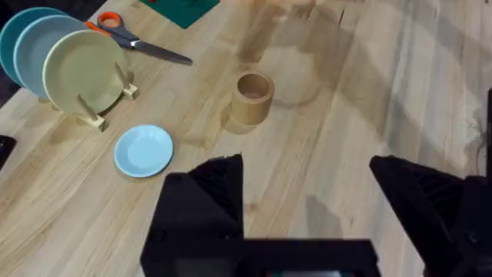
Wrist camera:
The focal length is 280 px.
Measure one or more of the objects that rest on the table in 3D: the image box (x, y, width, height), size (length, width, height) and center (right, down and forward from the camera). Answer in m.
- wooden cup: [231, 71, 43, 54]; [0.060, 0.054, 0.057]; [0.010, -0.055, 0.409] m

